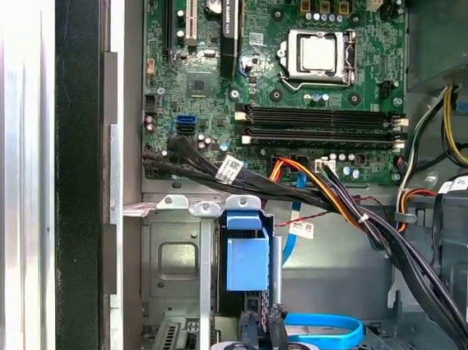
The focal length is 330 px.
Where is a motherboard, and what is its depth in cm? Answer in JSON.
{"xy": [262, 80], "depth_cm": 29.9}
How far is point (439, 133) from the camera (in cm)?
32.3
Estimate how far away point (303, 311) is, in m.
0.33
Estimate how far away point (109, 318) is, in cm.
14.6
